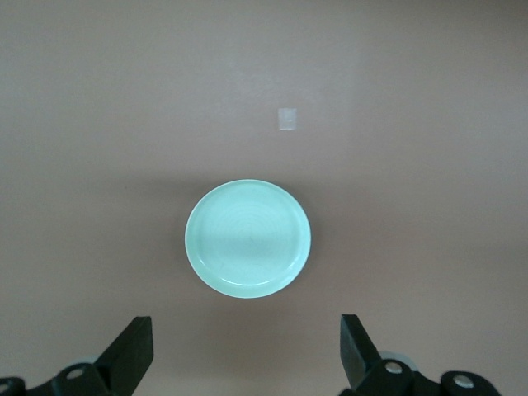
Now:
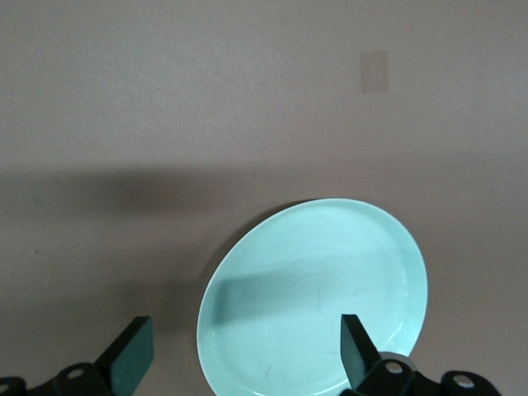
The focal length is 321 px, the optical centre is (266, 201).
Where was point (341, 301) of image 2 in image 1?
[263, 236]
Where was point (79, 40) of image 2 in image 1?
[149, 101]
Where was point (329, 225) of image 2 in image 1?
[258, 194]
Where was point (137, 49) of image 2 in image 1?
[172, 105]
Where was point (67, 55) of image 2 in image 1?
[144, 107]
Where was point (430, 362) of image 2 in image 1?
[322, 287]
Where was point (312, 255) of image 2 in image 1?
[248, 208]
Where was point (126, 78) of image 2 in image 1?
[166, 117]
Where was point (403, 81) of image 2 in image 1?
[305, 123]
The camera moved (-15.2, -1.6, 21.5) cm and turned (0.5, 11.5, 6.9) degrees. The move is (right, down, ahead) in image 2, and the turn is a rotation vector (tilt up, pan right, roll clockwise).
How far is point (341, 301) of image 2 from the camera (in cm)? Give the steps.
Same point in image 1: (263, 236)
Lens distortion: small
With the camera's turn undone = (263, 236) rotated by (-0.5, -11.5, -6.9) degrees = (202, 244)
Parallax in x = 202 - 341 = -139 px
Pixels from centre = 202 - 266 = -64 px
Depth = (focal length × move right - pixels from centre × move ahead) / parallax = (321 × (-15.2) - (-64) × 21.5) / (-139) = (-4879.2 - (-1376)) / (-139) = -3503.2 / (-139) = 25.2 cm
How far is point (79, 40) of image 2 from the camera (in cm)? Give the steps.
Same point in image 1: (149, 101)
Lens distortion: small
With the camera's turn undone = (149, 101) rotated by (-0.5, -11.5, -6.9) degrees = (57, 114)
Parallax in y = 114 - 40 = 74 px
Pixels from centre = 114 - 201 = -87 px
Depth = (focal length × move down - pixels from centre × move ahead) / parallax = (321 × (-1.6) - (-87) × 21.5) / 74 = (-513.6 - (-1870.5)) / 74 = 1356.9 / 74 = 18.3 cm
